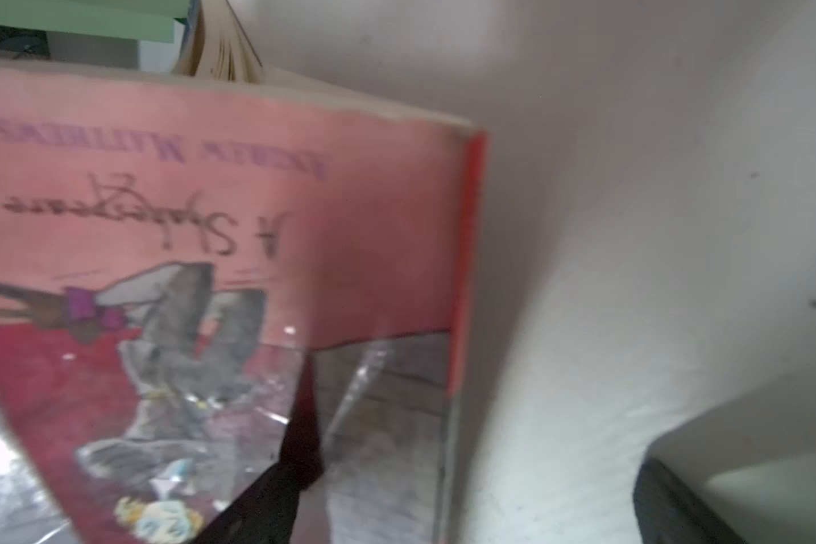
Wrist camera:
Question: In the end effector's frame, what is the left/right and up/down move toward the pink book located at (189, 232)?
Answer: 57 millimetres to the left, 58 millimetres up.

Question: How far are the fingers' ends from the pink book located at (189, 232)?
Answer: 82 millimetres.

